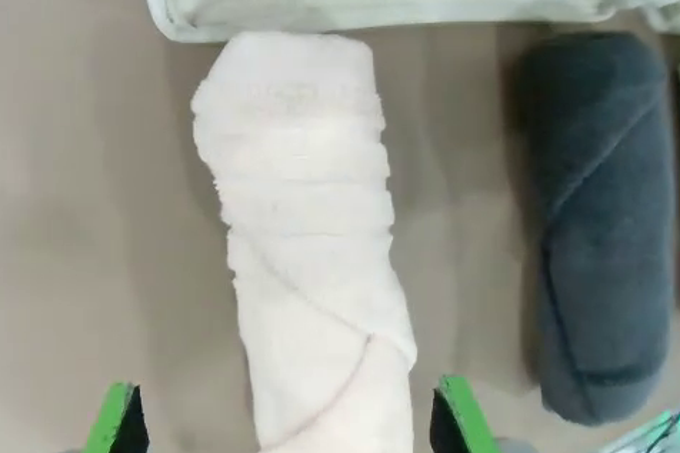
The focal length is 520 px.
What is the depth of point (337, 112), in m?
0.178
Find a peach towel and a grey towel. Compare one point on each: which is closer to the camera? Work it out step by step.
Peach towel: at (303, 310), depth ≈ 18.7 cm
Grey towel: at (596, 220), depth ≈ 22.1 cm
Compare the depths: 18.7 < 22.1
Closer: peach towel
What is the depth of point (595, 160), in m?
0.211
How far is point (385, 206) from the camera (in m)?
0.194
